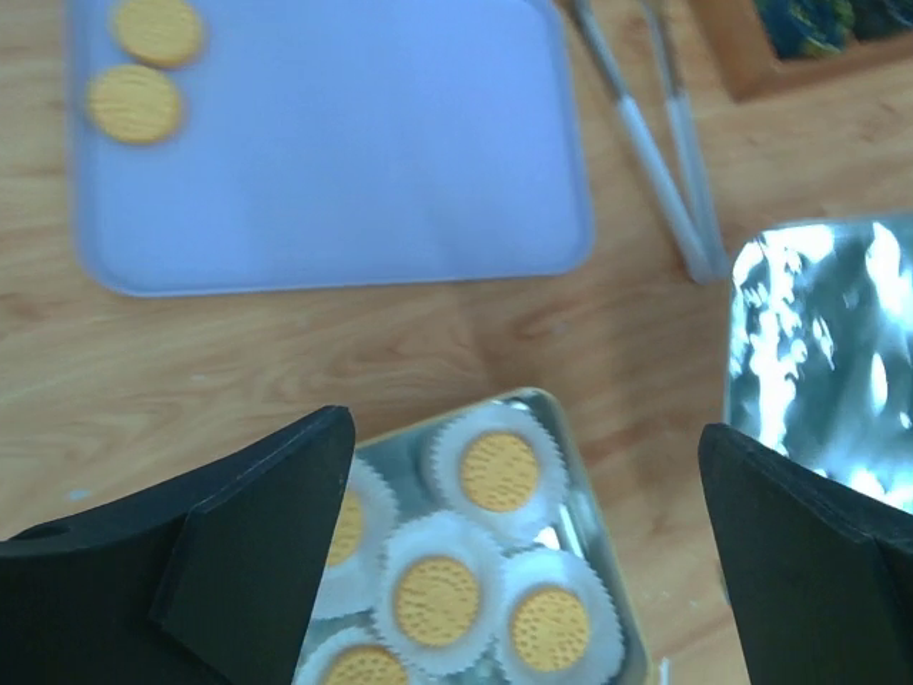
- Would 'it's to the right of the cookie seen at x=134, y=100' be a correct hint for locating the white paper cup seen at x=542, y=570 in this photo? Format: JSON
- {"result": "yes"}
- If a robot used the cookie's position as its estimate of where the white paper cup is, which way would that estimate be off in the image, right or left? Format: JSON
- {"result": "left"}
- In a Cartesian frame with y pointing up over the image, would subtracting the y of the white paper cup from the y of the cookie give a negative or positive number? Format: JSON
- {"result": "positive"}
